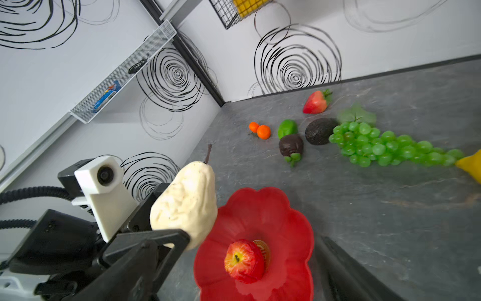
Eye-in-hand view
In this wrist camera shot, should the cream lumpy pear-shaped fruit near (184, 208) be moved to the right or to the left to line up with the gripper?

Right.

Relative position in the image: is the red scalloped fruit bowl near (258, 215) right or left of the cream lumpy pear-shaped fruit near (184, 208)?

Right.

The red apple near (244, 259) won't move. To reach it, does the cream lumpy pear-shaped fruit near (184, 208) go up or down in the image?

Down.

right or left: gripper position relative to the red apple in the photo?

Left.

